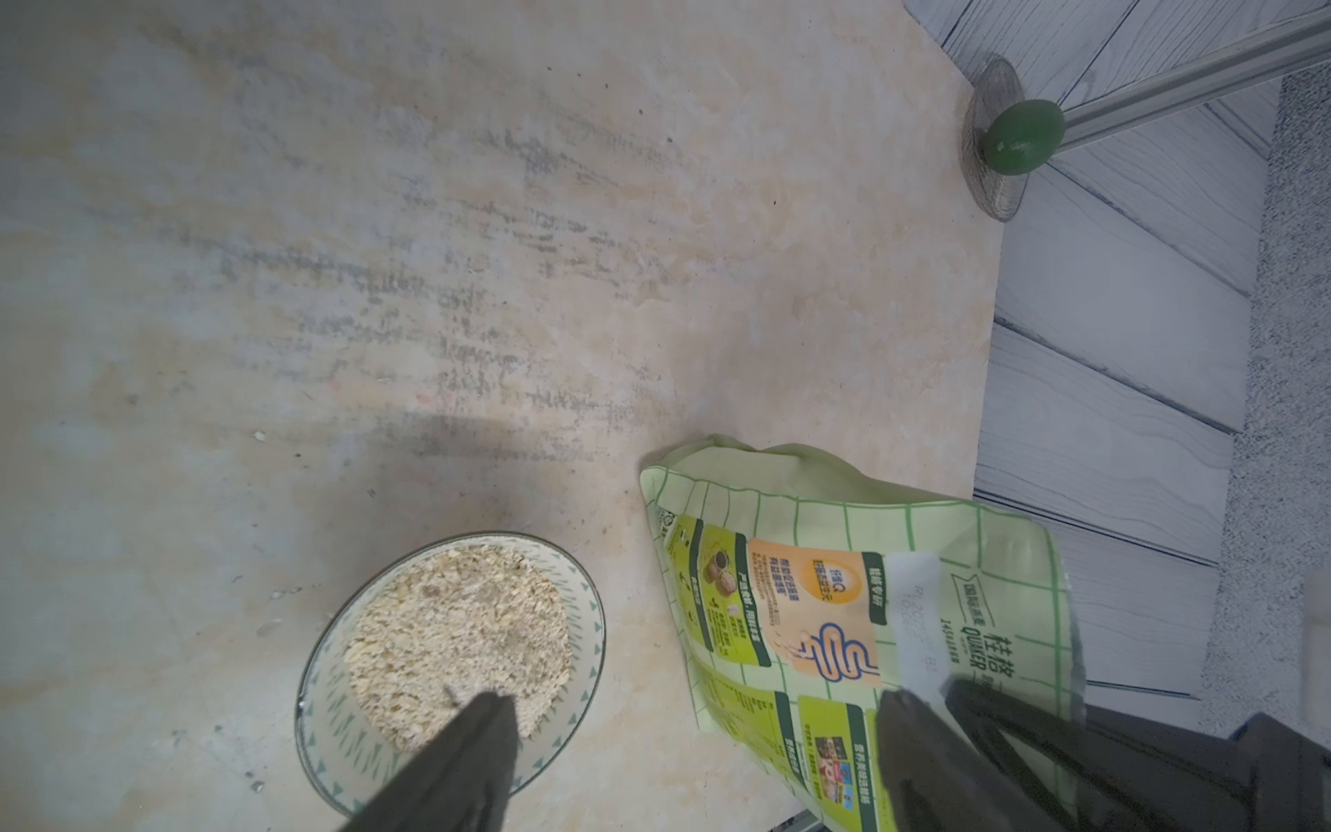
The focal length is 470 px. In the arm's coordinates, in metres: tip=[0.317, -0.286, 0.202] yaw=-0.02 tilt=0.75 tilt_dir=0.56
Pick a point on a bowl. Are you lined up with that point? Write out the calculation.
Bowl: at (353, 760)
Going straight down, the gripper lands at: (486, 541)
Gap right in the image ≈ -0.053 m
Gap up in the image ≈ -0.072 m
Image right, in the arm's axes = (cos(yaw), sin(yaw)) = (cos(-0.02), sin(-0.02)) = (1.000, -0.020)
Image up, in the arm's axes = (-sin(yaw), cos(yaw)) = (0.020, 1.000)
Move = gap right × image right + gap up × image up = -0.053 × (1.000, -0.020) + (-0.072) × (0.020, 1.000) = (-0.054, -0.071) m
New position = tip + move = (0.317, -0.286) + (-0.054, -0.071) = (0.263, -0.357) m
Length of the move = √((-0.054)² + (-0.071)²) = 0.089 m
Lined up (within 0.02 m)? 0.089 ≥ 0.02, so no
